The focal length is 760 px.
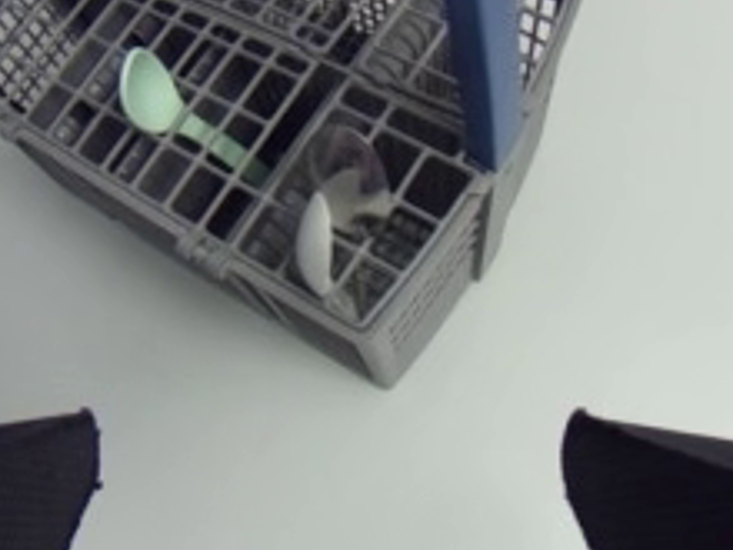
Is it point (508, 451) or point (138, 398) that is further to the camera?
point (138, 398)

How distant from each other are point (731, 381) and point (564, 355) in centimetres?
7.9

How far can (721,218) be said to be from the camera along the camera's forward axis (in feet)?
1.099

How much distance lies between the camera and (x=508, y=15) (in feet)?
0.562

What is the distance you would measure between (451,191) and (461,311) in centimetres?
11.2

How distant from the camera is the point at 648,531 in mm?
92

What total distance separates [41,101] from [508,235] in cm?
20.9

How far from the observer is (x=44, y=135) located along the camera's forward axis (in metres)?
0.248

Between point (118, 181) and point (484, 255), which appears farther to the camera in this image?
point (484, 255)

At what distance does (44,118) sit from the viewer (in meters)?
0.260

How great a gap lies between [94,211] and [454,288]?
0.190m

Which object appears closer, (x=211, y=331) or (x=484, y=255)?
(x=484, y=255)

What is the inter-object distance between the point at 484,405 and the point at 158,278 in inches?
6.47

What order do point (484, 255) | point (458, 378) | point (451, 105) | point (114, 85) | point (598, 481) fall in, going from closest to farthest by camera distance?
point (598, 481), point (451, 105), point (114, 85), point (484, 255), point (458, 378)

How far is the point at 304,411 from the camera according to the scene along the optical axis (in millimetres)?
330

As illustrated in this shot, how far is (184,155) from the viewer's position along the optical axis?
0.784ft

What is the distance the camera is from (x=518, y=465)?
1.026ft

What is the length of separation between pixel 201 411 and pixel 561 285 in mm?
172

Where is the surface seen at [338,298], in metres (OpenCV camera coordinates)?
(-0.008, 0.007, 0.220)

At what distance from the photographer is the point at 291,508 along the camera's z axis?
31.7 cm

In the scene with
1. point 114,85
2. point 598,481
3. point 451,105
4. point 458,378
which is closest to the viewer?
point 598,481

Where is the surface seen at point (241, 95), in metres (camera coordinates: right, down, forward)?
(-0.044, -0.063, 0.258)

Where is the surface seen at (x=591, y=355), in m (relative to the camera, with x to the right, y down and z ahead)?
(0.099, 0.036, 0.324)
